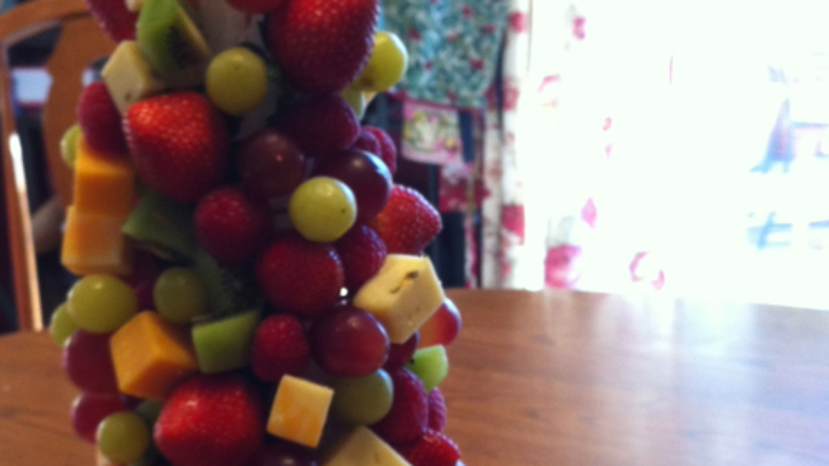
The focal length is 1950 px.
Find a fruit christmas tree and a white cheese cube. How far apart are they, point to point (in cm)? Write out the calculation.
Fruit christmas tree: at (264, 413), depth ~ 62.1 cm
White cheese cube: at (402, 295), depth ~ 61.5 cm
Offset across the image ~ 5.8 cm
Depth offset = 62.1 - 61.5 = 0.6 cm
Straight-line distance = sqrt(offset across the image**2 + depth offset**2) = sqrt(5.8**2 + 0.6**2) = 5.8 cm
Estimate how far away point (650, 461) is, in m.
0.92
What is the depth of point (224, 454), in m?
0.61
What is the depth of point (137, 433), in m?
0.64
